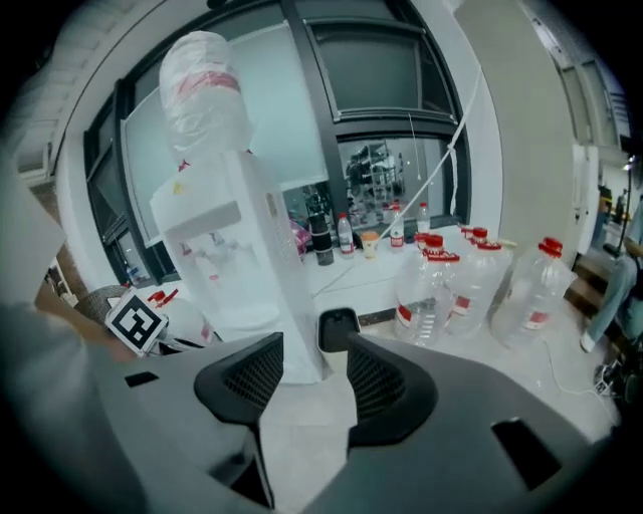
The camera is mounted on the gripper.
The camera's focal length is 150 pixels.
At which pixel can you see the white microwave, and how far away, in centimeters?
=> No white microwave in view, so I can't say.
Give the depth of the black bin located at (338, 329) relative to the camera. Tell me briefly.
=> Somewhere near 67.6 cm.
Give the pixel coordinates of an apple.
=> There isn't an apple in this view.
